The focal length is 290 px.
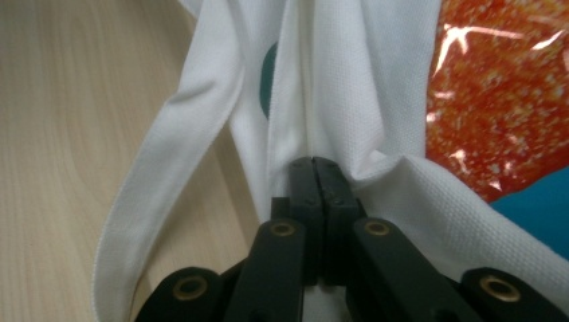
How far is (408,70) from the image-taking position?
0.342ft

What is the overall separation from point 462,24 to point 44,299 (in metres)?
0.216

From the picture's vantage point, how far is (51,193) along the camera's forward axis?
15.9 cm

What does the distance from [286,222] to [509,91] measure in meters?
0.075

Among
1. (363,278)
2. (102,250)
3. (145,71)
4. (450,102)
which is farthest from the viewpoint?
(145,71)

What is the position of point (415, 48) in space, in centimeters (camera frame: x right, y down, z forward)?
(4.6, -3.9, 10.1)

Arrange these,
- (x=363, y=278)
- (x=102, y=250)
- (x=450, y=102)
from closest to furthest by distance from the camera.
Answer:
(x=363, y=278) → (x=450, y=102) → (x=102, y=250)

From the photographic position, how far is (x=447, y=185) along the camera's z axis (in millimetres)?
75

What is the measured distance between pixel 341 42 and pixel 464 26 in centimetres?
4.0

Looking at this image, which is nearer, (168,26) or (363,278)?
(363,278)

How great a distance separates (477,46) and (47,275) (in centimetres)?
21.2

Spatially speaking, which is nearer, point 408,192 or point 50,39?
point 408,192

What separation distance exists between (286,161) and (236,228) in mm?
65

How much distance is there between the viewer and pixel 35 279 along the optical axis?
0.484 ft

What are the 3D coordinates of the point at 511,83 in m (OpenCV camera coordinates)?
(0.066, -0.022, 0.084)

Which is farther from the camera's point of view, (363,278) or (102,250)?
(102,250)

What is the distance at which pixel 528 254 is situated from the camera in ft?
0.205

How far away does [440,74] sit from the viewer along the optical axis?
0.314ft

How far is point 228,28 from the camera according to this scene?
0.123 metres

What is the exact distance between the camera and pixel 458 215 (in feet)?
0.236

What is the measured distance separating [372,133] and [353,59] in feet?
0.075

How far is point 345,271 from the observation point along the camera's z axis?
7.7 centimetres

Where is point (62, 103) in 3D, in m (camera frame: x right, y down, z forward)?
(-0.132, -0.034, 0.172)
